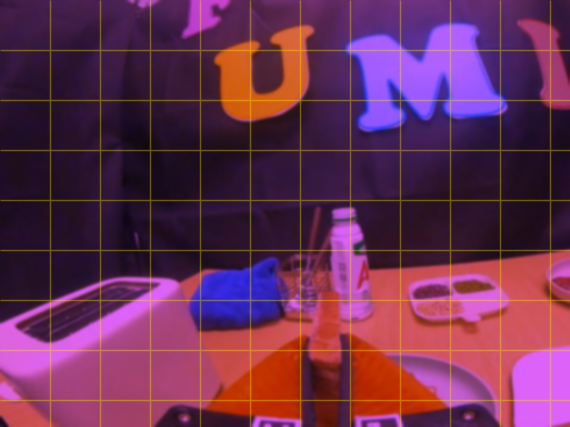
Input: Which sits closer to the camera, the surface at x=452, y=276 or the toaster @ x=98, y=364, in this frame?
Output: The toaster @ x=98, y=364
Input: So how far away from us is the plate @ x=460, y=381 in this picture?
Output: 223 mm
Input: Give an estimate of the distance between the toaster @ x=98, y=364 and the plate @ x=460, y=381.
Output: 323 mm
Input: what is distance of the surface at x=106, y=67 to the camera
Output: 921 mm
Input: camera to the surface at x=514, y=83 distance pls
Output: 494 mm
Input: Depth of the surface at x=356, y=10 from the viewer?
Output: 638 mm
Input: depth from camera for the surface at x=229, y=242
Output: 874 mm
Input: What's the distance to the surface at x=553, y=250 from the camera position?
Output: 531 mm
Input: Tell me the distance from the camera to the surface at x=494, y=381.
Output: 223 mm
